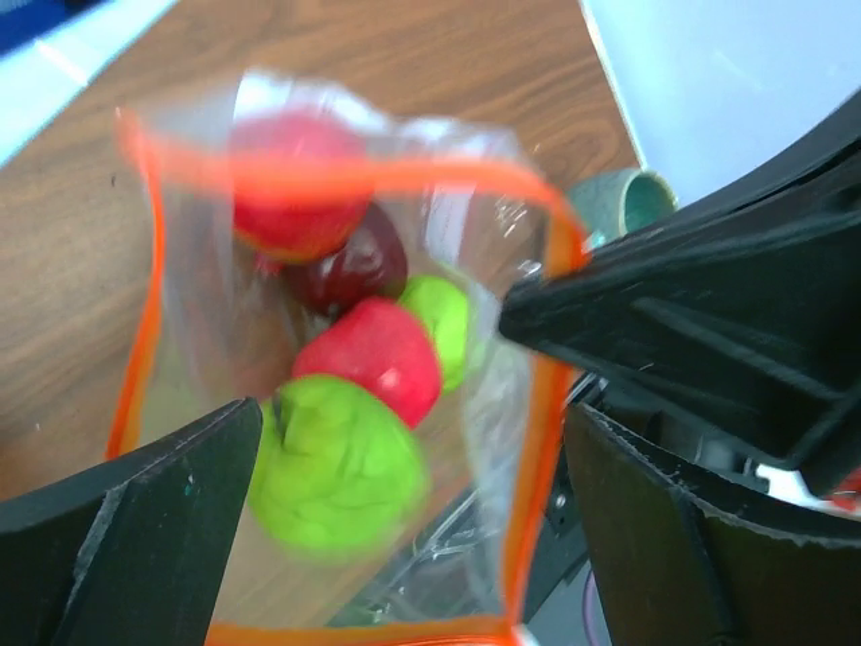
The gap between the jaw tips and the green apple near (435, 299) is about 18.7 cm.
